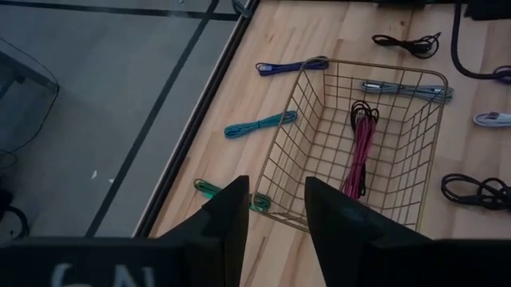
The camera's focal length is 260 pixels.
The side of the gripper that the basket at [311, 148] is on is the right.
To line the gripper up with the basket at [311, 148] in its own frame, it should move 9.8 cm to the right and 12.8 cm down.
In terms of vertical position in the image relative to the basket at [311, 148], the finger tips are further down.
